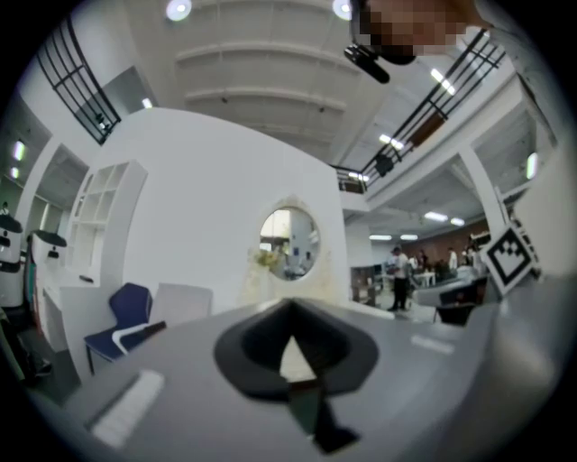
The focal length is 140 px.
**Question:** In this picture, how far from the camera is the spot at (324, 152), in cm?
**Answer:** 534.7 cm.

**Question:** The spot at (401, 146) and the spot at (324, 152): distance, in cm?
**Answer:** 346.9 cm.

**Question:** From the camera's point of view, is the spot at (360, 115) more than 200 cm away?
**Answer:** Yes.

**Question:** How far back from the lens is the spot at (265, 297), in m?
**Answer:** 0.765 m.

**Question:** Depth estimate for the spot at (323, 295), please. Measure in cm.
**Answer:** 92.9 cm.

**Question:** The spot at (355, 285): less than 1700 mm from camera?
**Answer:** No.

